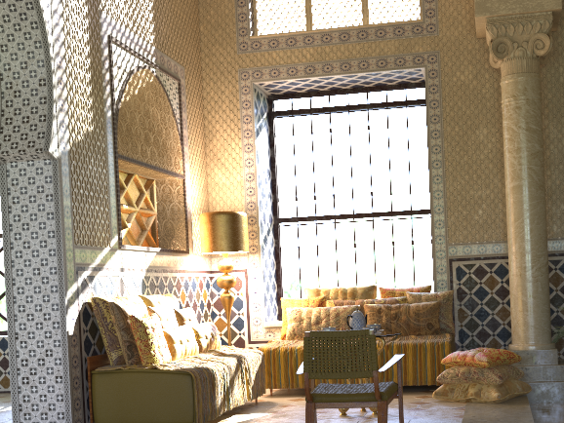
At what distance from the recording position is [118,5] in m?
11.7

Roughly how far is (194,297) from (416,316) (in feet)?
11.3

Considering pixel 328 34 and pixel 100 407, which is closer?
pixel 100 407

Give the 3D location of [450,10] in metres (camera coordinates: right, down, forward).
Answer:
(2.64, -3.14, 13.77)

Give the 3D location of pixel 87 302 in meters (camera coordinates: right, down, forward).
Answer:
(-2.23, 1.06, 10.07)

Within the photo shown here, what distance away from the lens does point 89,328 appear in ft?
33.0

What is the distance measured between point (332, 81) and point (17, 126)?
618 cm

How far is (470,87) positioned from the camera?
13.6 metres

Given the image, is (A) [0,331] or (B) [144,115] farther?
(A) [0,331]

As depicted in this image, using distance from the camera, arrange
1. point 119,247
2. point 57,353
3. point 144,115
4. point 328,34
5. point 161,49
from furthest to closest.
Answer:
point 328,34 → point 161,49 → point 144,115 → point 119,247 → point 57,353

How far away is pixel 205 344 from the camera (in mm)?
11429

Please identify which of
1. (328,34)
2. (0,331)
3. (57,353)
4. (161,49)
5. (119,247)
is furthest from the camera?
(0,331)

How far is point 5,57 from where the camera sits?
9835 mm

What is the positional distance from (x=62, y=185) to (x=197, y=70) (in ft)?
17.2

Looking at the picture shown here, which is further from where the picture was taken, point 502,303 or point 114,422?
point 502,303

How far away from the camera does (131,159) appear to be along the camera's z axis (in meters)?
11.6

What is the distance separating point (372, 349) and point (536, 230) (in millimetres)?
5902

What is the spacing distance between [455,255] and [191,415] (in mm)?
5655

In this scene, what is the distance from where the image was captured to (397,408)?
10657mm

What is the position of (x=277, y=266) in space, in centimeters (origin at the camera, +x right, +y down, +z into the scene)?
(-7, 96, 1511)

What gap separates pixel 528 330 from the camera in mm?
12187

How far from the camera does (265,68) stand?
568 inches

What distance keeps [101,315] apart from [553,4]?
7.53m
